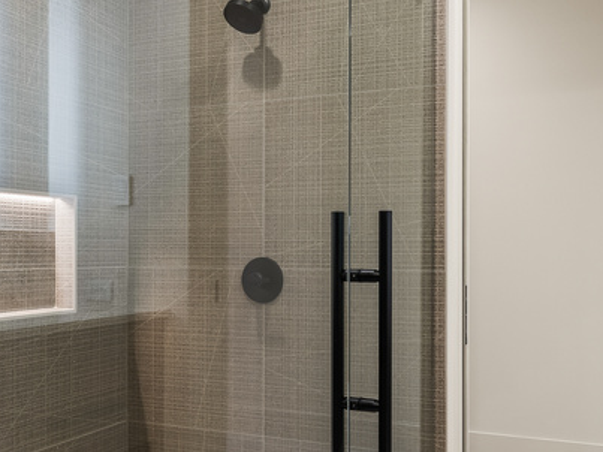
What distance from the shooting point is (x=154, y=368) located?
101 centimetres

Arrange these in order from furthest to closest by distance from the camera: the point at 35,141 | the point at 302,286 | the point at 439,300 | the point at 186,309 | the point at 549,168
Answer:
the point at 549,168
the point at 439,300
the point at 302,286
the point at 186,309
the point at 35,141

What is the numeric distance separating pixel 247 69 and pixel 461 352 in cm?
145

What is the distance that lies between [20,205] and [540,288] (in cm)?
308

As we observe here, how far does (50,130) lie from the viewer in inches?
34.4

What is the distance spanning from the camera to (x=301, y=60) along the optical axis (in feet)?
4.23

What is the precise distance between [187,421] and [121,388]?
5.6 inches

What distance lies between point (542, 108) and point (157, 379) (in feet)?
9.76

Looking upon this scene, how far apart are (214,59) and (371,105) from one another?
1.99 feet

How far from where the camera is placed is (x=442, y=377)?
213 cm

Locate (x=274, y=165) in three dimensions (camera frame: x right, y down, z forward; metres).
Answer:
(-0.04, -0.11, 1.23)

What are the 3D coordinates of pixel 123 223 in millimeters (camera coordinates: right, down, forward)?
(-241, -2, 959)

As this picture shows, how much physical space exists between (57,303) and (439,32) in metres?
1.66

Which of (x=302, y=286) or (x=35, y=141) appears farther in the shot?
(x=302, y=286)

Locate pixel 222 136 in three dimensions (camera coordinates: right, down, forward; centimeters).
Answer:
(-12, -14, 111)

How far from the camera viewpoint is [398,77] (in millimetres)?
1842

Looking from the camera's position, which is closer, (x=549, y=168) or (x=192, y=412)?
(x=192, y=412)

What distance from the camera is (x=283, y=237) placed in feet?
4.13

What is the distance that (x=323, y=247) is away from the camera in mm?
1376

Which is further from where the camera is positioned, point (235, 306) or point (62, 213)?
point (235, 306)

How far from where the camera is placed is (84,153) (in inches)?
35.8

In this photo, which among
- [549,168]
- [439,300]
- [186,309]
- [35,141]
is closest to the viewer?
[35,141]

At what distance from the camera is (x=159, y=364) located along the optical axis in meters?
1.01
